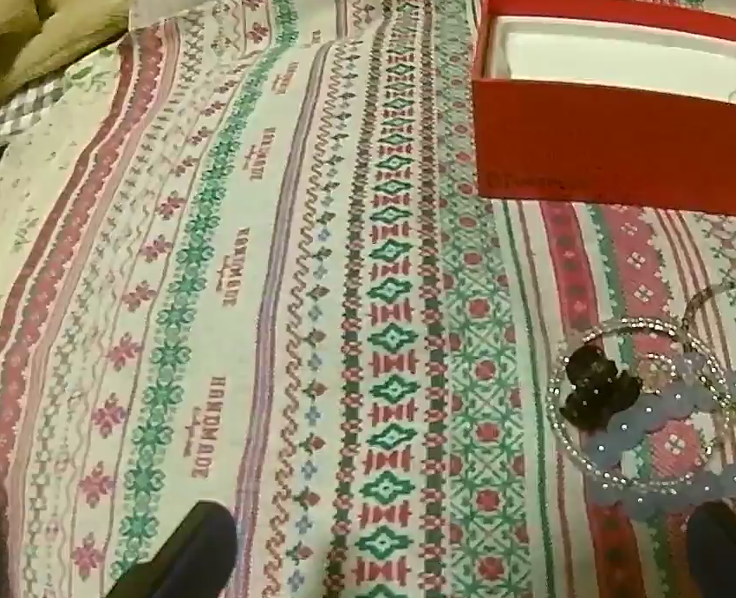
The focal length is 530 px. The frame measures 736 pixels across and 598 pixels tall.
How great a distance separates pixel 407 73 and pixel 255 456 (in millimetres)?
220

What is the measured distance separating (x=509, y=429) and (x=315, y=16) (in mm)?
336

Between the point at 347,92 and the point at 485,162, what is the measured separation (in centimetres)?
11.3

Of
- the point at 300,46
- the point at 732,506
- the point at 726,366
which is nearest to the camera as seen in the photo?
the point at 732,506

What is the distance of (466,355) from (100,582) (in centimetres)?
15.9

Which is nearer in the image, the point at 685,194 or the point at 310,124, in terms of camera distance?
the point at 685,194

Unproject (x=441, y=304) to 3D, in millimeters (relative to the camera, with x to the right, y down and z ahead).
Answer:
(26, 2, 186)

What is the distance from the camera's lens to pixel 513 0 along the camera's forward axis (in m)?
0.23

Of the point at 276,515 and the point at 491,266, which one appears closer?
the point at 276,515

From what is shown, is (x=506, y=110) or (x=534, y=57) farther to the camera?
(x=534, y=57)

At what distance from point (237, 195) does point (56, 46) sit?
37.7 centimetres

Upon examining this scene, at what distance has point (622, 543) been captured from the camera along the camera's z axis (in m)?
0.13

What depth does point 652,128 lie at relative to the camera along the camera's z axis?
0.17 metres

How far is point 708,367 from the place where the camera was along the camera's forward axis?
15.5 cm

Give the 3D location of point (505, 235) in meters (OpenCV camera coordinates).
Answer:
(0.053, -0.026, 0.204)

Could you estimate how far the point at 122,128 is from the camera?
36.3 cm

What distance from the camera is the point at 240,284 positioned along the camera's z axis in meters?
0.22

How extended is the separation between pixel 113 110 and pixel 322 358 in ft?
1.09

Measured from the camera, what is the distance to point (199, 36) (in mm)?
384

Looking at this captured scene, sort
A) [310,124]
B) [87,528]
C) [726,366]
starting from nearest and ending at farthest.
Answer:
1. [726,366]
2. [87,528]
3. [310,124]

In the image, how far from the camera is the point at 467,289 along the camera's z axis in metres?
0.19

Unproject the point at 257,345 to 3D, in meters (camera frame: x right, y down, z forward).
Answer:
(-0.042, 0.017, 0.199)

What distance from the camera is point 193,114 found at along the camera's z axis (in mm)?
318
